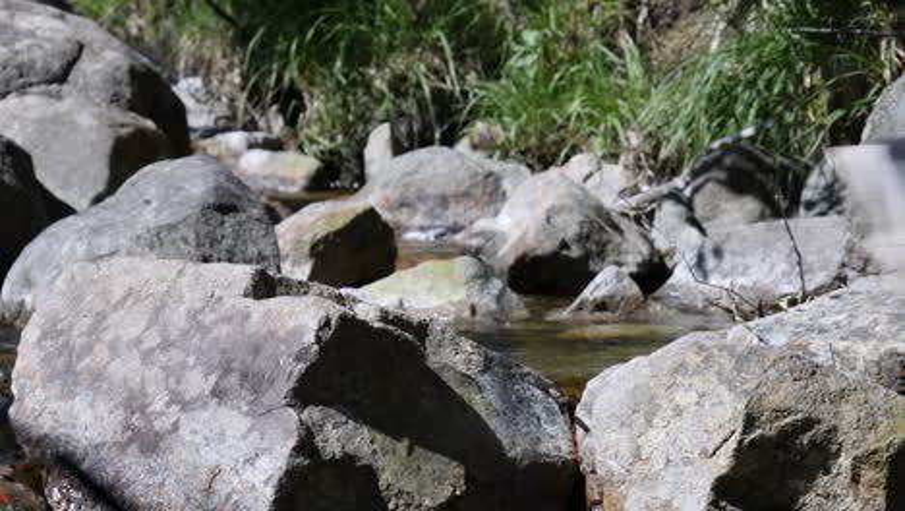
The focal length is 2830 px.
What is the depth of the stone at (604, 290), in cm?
1150.1
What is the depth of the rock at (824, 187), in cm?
1302.0
